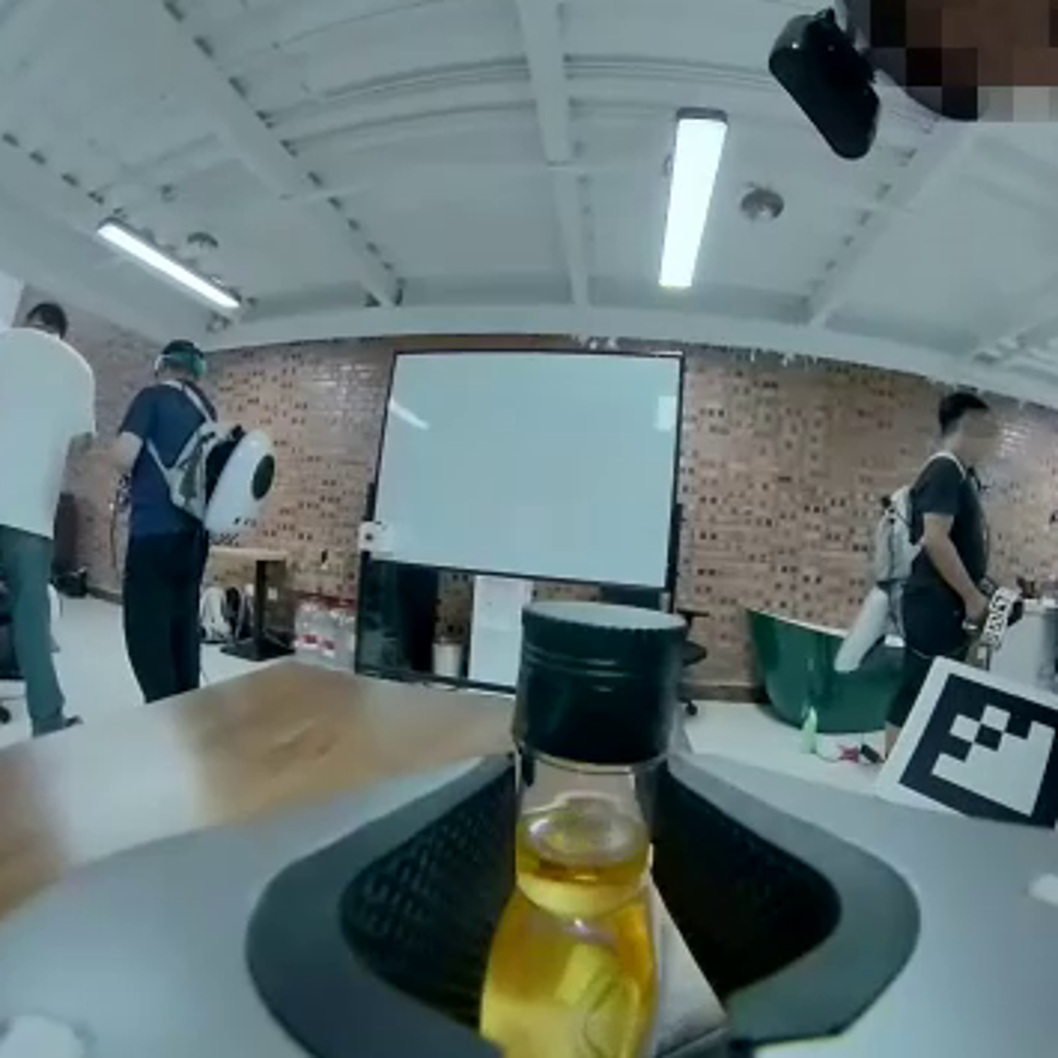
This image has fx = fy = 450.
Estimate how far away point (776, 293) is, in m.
2.968
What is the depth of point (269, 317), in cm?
328.8
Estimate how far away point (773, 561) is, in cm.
295.3
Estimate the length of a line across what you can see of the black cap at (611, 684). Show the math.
Actual size ≈ 3.2 cm
Opposite edges: (518, 678), (679, 689)
Size in the image = √((679 - 518)² + (689 - 678)²) = 161 px
